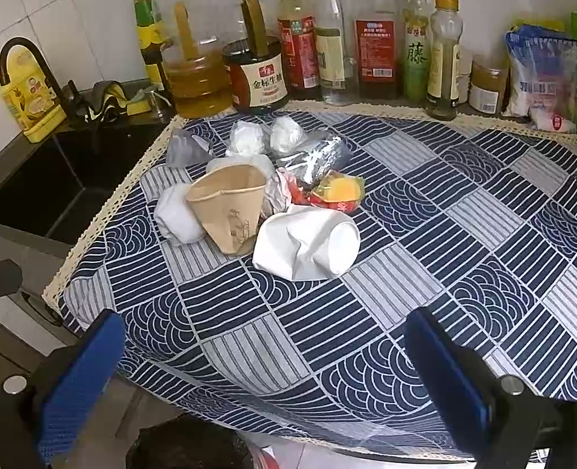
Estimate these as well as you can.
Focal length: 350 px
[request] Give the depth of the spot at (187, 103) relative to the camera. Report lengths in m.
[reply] 0.567 m.
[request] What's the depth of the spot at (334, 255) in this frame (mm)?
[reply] 299 mm.
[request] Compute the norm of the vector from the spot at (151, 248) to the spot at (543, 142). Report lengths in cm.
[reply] 59.0 cm.
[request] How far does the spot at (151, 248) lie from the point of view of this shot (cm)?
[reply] 39.2 cm.
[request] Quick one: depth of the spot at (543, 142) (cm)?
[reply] 42.0 cm.
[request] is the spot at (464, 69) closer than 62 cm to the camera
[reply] Yep.
